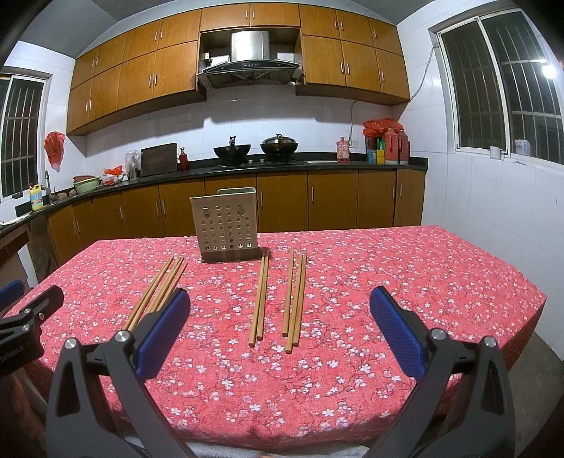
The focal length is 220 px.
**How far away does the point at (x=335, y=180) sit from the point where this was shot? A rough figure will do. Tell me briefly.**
The camera sees the point at (x=335, y=180) at a depth of 159 centimeters.

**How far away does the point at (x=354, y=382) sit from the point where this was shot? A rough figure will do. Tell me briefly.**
The camera sees the point at (x=354, y=382) at a depth of 17 centimeters.

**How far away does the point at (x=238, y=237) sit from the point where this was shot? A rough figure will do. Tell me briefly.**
The camera sees the point at (x=238, y=237) at a depth of 44 centimeters.

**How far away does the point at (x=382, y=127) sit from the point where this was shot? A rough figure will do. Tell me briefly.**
The camera sees the point at (x=382, y=127) at a depth of 181 centimeters.

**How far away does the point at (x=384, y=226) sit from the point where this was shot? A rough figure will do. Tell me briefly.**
The camera sees the point at (x=384, y=226) at a depth of 177 centimeters.

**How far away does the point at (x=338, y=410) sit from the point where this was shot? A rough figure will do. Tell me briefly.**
The camera sees the point at (x=338, y=410) at a depth of 14 centimeters.

